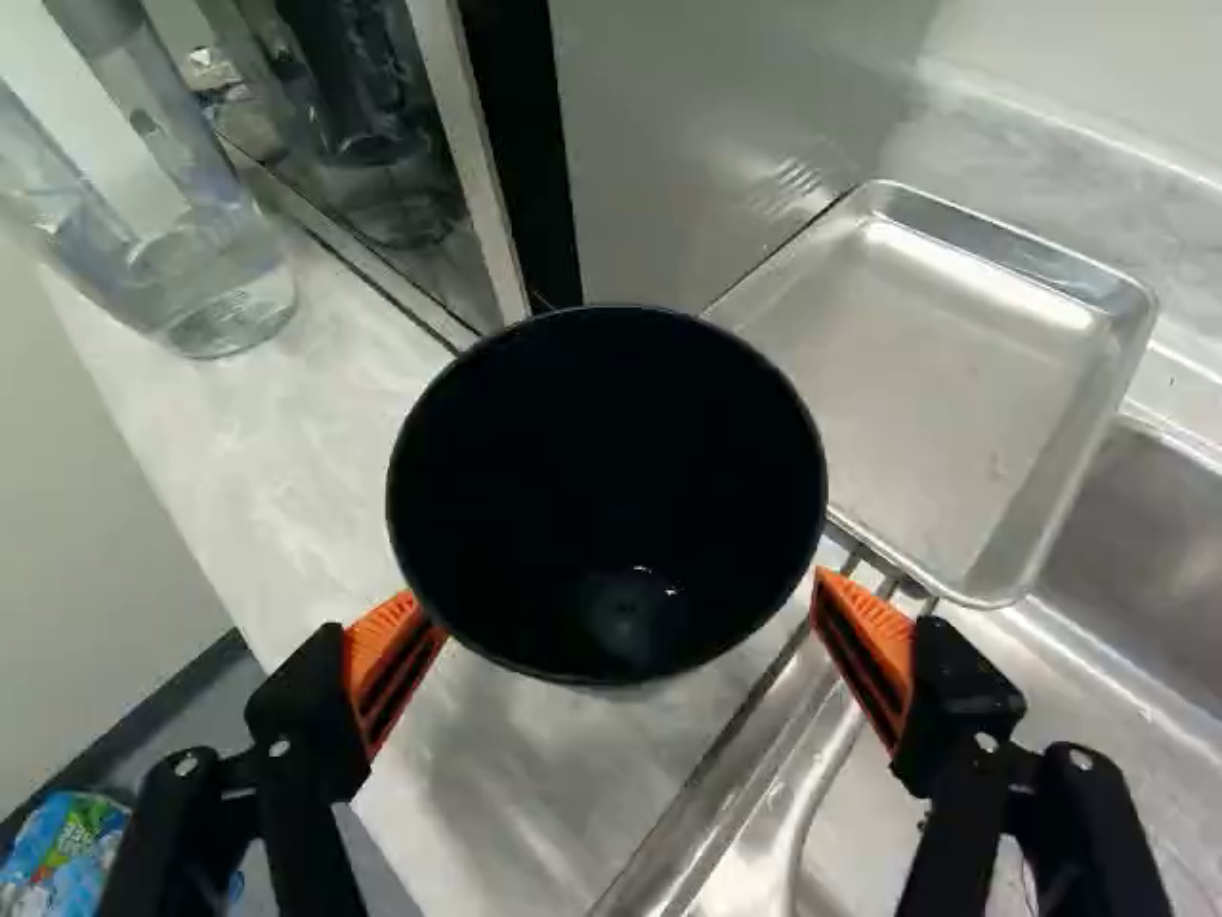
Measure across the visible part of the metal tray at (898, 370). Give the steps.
Actual span ≈ 23.3 cm
Opposite edges: (731, 290), (1087, 461)
Span in pixels = sqrt((1087 - 731)^2 + (461 - 290)^2) = 395 px
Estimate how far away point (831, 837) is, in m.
0.352
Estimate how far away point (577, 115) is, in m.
0.142
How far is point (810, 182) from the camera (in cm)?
31.2
